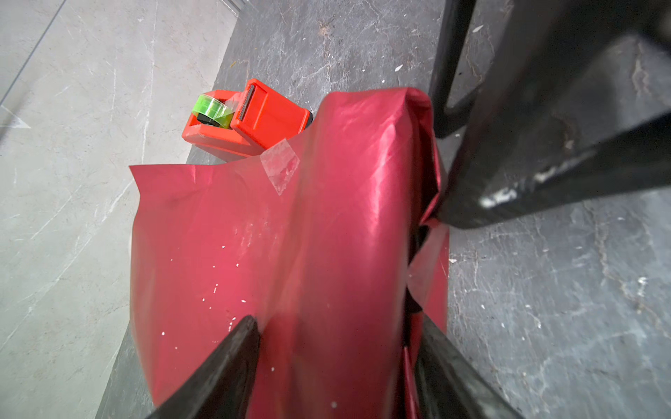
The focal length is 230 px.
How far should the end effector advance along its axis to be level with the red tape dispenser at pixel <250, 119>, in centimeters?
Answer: 14.7 cm
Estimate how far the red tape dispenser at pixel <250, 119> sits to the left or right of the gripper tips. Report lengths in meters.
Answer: 0.070 m left
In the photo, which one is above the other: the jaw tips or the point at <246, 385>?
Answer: the jaw tips
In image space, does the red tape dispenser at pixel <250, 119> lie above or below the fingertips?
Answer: above
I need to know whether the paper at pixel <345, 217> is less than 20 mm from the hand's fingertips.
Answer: no
